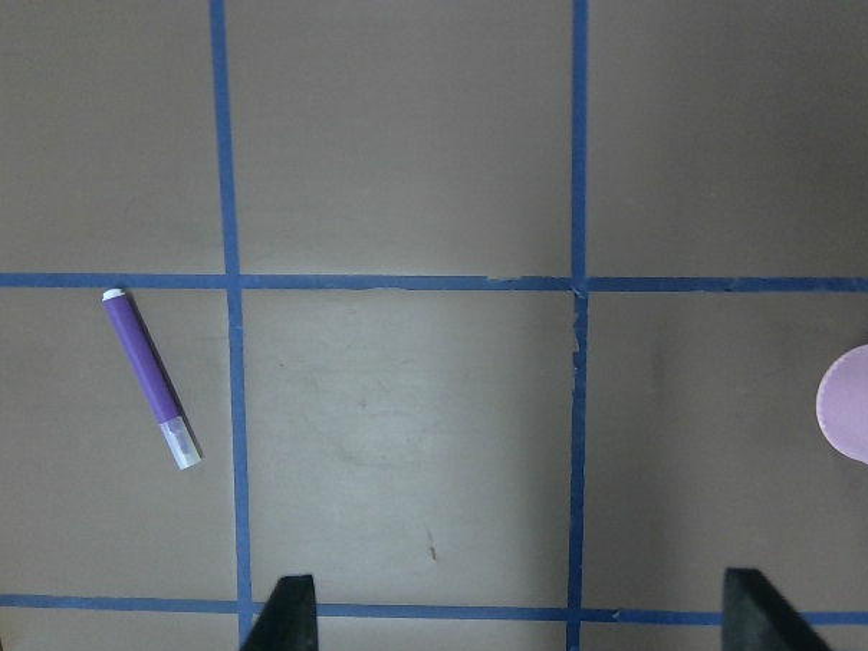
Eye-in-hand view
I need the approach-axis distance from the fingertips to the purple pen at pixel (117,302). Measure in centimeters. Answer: 30.8 cm.
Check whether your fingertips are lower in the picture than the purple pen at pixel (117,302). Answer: Yes.
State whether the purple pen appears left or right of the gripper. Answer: Left.
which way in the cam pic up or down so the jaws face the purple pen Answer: Up.
